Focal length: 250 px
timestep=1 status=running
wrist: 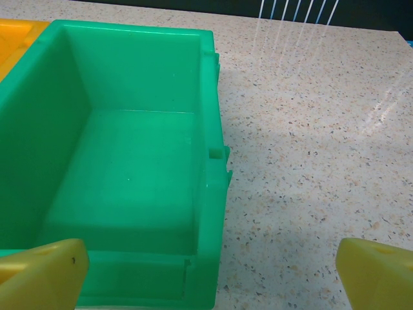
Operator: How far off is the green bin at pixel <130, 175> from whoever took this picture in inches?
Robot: 7.7 inches or so.
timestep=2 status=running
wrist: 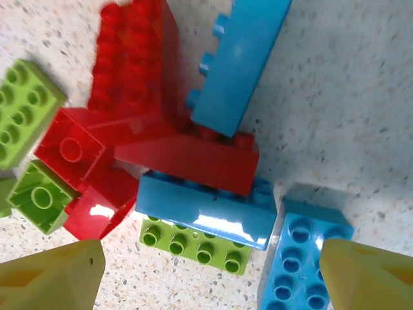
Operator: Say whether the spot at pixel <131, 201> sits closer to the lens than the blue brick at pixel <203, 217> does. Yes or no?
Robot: No.
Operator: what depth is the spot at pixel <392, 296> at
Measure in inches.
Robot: I'd say 2.3 inches.
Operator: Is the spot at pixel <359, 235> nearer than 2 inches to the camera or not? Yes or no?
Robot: No.
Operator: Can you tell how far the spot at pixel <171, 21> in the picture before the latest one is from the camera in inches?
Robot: 14.8 inches.
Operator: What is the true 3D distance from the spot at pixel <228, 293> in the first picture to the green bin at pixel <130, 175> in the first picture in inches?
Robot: Around 4.3 inches.
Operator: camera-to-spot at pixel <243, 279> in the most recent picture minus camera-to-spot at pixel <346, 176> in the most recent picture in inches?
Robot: Approximately 0.9 inches.
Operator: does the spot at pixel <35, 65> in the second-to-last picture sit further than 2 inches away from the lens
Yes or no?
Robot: Yes.
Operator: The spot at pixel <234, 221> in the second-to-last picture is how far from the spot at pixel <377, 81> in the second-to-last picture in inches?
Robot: Straight line: 10.6 inches.
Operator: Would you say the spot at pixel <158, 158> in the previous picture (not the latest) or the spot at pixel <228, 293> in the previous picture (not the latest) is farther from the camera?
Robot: The spot at pixel <158, 158> in the previous picture (not the latest).
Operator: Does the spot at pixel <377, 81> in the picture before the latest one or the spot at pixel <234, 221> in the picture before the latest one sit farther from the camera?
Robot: It would be the spot at pixel <377, 81> in the picture before the latest one.
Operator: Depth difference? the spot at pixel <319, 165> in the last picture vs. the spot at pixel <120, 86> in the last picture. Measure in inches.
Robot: Roughly 1.2 inches.
